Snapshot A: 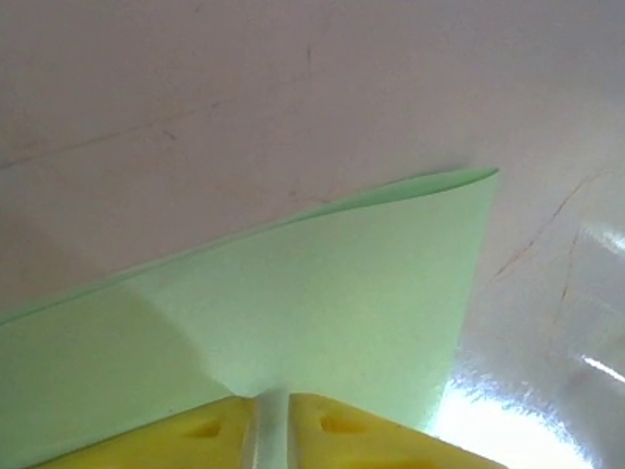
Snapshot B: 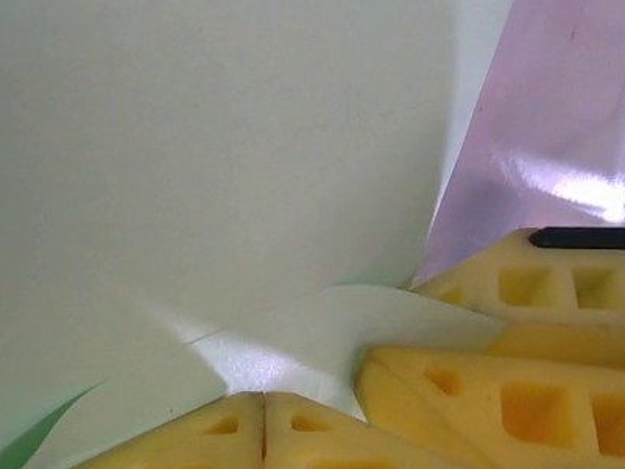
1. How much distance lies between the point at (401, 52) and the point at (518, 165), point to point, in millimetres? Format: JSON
{"answer_mm": 83}
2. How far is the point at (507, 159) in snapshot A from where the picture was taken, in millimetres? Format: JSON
{"answer_mm": 119}
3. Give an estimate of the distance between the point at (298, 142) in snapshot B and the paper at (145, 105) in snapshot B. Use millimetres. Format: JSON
{"answer_mm": 27}
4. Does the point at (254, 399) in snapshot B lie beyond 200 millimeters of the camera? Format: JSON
{"answer": false}
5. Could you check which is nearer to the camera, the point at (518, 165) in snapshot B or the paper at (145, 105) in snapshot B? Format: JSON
{"answer": "paper at (145, 105) in snapshot B"}
